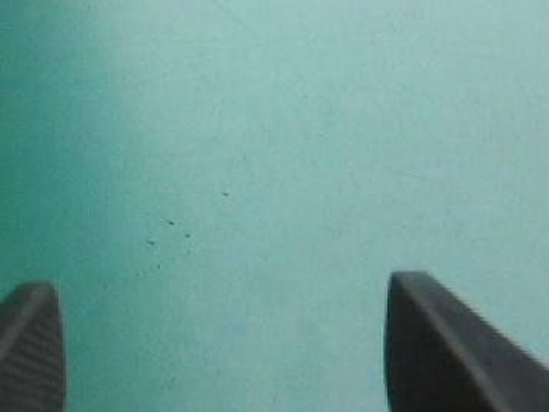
**Question:** The surface at x=477, y=331 from the teal-green cover at x=222, y=31, distance? A rough figure will do. Reply in plain English.
**Answer:** Straight line: 337 mm.

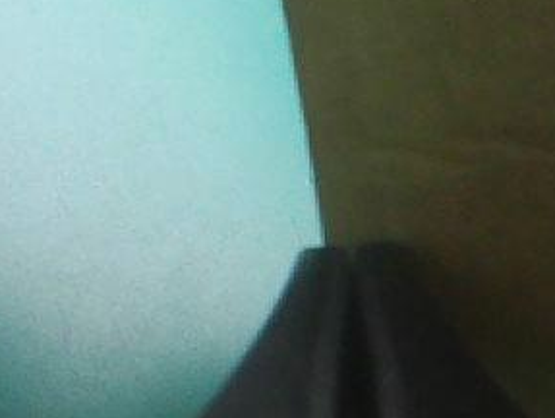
**Question:** The surface at x=120, y=362 from the surface at x=238, y=153, distance? A rough figure will do. Reply in plain English.
**Answer:** Straight line: 152 mm.

